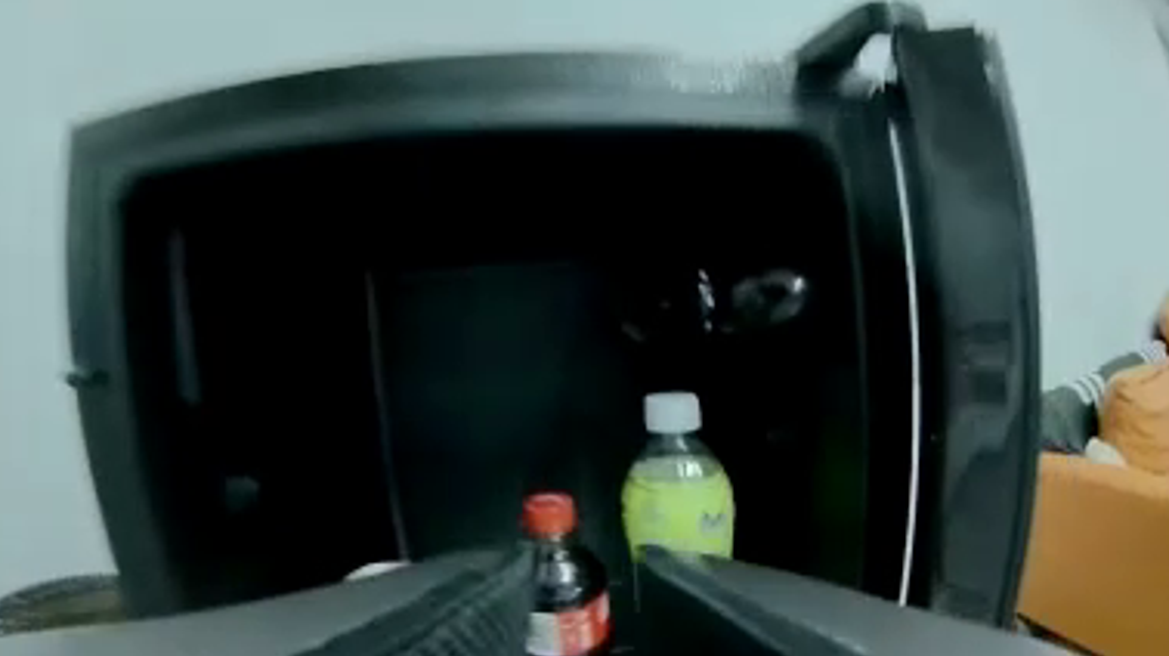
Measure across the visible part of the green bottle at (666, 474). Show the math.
Physical span: about 5.2 cm
Endpoints: (629, 474), (725, 474)
Apparent span = 725 - 629 = 96 px
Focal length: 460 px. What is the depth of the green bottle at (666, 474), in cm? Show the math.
Distance from the camera = focal length * physical span / apparent span = 460 * 5.2 / 96 = 24.9 cm
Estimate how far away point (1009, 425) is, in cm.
14.2
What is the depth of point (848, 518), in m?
0.206
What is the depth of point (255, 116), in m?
0.150
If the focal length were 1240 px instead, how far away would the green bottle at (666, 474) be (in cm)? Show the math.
Distance from the camera = focal length * physical span / apparent span = 1240 * 5.2 / 96 = 67.2 cm
